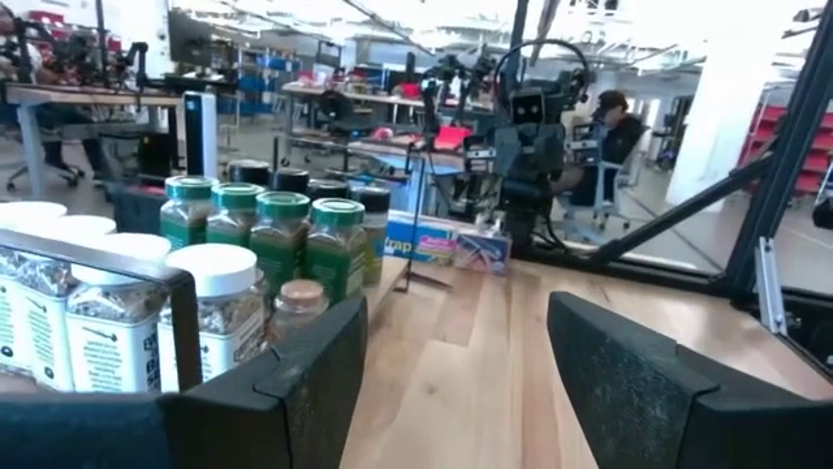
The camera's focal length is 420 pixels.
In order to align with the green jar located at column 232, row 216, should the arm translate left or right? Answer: left
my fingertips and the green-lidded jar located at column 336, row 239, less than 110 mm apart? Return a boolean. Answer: false
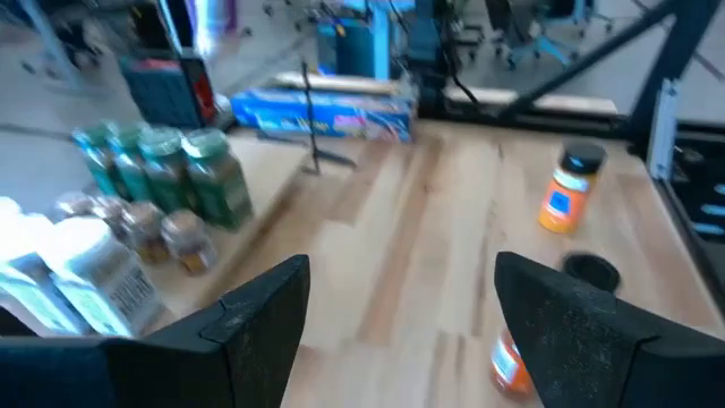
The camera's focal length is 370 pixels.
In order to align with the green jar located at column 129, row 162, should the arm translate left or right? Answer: left
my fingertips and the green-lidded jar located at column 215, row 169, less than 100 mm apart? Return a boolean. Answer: false
